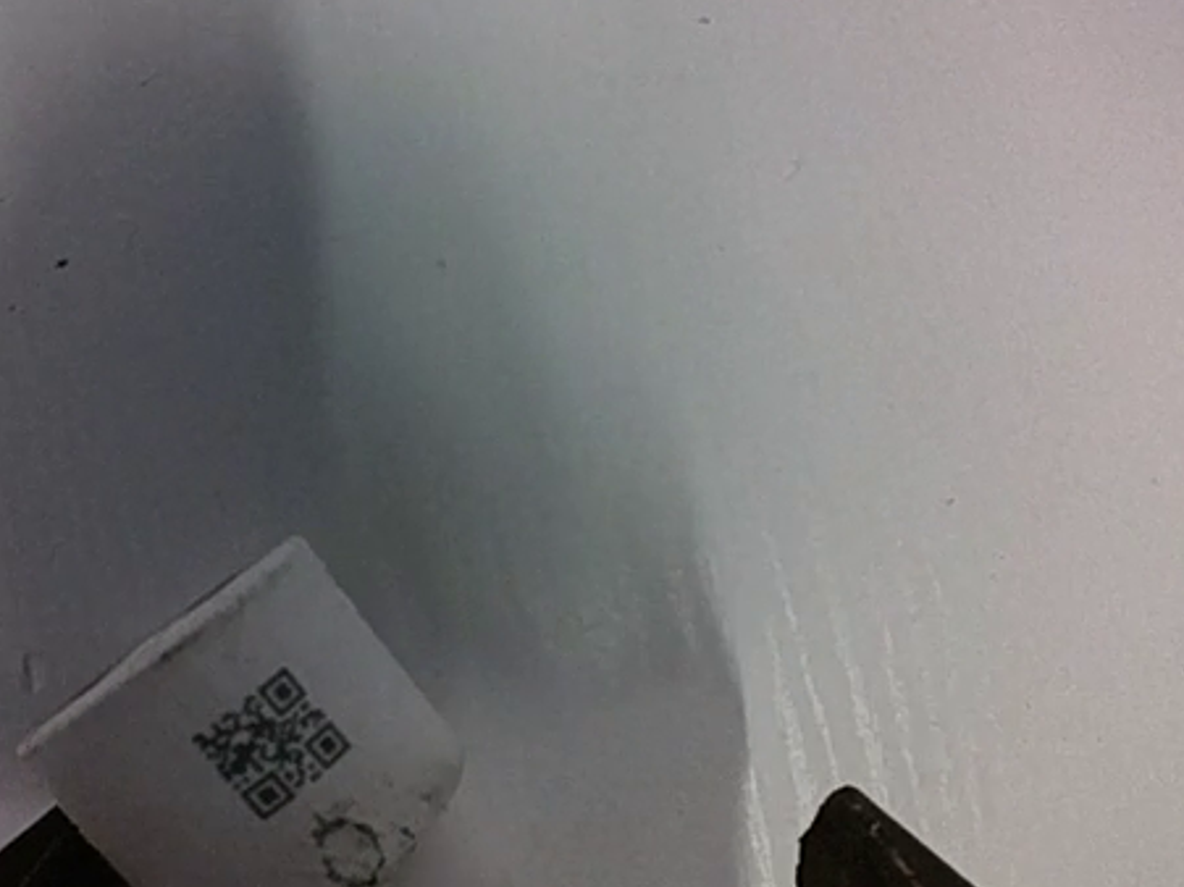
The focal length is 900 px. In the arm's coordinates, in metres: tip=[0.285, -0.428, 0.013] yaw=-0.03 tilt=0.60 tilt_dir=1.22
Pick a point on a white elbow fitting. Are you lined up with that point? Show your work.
White elbow fitting: at (255, 767)
Going straight down, the gripper lands at: (459, 802)
Offset right in the image ≈ -0.023 m
Offset up in the image ≈ 0.016 m
Image right, in the arm's axes = (cos(yaw), sin(yaw)) = (cos(-0.03), sin(-0.03)) = (1.000, -0.030)
Image up, in the arm's axes = (-sin(yaw), cos(yaw)) = (0.030, 1.000)
Move = offset right × image right + offset up × image up = -0.023 × (1.000, -0.030) + 0.016 × (0.030, 1.000) = (-0.023, 0.017) m
Goal = tip + move = (0.285, -0.428) + (-0.023, 0.017) = (0.262, -0.411) m
Length of the move = √((-0.023)² + 0.017²) = 0.029 m
Lined up (within 0.02 m)? 0.029 ≥ 0.02, so no
